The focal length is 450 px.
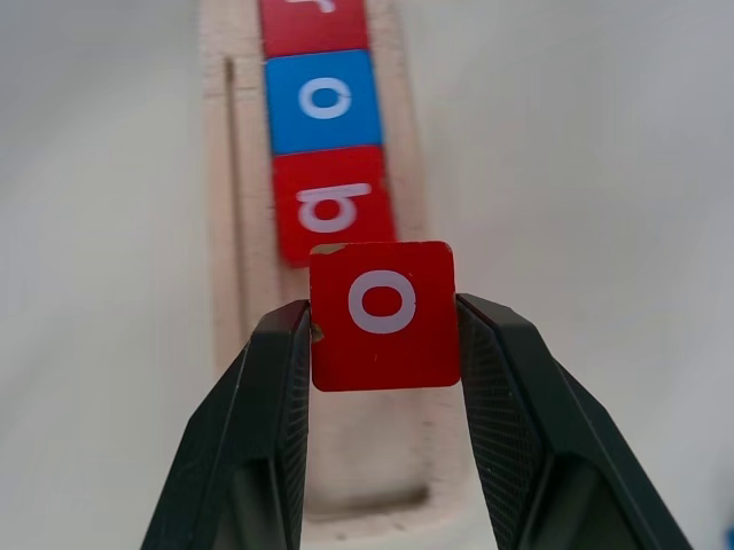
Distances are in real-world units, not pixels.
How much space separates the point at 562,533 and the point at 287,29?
0.136m

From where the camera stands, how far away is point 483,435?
0.081 metres

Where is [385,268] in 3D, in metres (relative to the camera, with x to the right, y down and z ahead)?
(0.005, -0.001, 0.096)

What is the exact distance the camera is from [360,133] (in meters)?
0.123

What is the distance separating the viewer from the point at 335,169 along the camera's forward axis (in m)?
0.121

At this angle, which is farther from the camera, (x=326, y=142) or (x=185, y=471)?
(x=326, y=142)

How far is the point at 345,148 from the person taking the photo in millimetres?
122

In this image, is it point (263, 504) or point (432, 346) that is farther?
point (432, 346)

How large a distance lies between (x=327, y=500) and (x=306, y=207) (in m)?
0.075

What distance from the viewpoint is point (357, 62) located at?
128 millimetres

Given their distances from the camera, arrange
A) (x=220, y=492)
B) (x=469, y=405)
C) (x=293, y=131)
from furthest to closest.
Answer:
(x=293, y=131)
(x=469, y=405)
(x=220, y=492)

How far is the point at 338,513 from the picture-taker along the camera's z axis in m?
0.113

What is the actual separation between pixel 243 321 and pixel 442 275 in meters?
0.053

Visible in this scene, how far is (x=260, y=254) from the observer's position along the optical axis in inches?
4.70

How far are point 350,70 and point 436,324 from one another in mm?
78

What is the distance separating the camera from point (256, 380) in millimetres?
68

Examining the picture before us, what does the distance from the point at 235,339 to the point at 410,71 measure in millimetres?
97

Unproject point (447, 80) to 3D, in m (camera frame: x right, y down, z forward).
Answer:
(0.027, -0.061, 0.141)

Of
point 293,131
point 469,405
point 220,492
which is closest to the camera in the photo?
point 220,492

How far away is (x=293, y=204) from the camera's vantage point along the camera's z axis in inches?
4.70

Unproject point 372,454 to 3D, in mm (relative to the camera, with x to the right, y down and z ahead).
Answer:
(3, 46, 115)

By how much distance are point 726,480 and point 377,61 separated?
150 millimetres

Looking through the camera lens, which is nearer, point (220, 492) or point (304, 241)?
point (220, 492)
